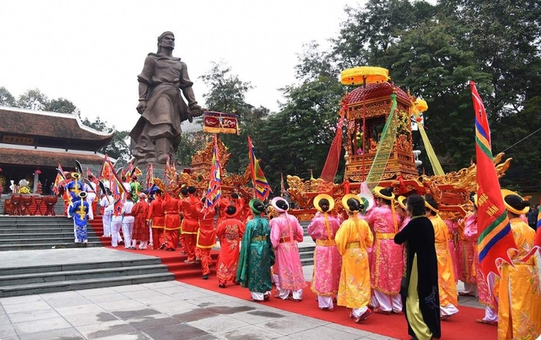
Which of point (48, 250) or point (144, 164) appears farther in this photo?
point (144, 164)

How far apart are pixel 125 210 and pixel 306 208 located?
5250 mm

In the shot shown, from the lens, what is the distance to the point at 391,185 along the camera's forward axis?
23.2 ft

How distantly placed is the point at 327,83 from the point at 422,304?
19.8 m

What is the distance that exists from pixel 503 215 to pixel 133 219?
9.07 metres

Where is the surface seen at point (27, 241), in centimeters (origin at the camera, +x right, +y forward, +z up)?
(-672, 1077, -198)

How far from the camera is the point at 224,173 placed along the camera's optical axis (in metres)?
12.6

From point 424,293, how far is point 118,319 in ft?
11.9

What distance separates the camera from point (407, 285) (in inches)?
160

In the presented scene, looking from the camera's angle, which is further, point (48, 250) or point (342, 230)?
point (48, 250)

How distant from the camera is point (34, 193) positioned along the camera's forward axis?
23.7 metres

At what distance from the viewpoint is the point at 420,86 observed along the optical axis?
692 inches

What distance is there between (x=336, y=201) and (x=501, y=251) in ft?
12.8

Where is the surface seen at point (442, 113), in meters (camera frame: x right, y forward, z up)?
(7.97, 18.02, 2.61)

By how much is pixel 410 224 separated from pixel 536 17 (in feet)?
70.3

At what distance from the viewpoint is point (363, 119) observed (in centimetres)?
819

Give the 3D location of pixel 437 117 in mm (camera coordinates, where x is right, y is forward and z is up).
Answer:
(7725, 17953, 2422)

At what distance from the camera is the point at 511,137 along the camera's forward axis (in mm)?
18359

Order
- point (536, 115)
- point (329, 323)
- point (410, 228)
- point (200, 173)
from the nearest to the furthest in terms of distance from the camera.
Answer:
point (410, 228)
point (329, 323)
point (200, 173)
point (536, 115)

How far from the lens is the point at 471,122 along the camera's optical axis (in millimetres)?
17562

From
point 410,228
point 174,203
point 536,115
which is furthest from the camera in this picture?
point 536,115

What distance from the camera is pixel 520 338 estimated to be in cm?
353

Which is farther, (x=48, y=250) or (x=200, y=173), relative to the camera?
(x=200, y=173)
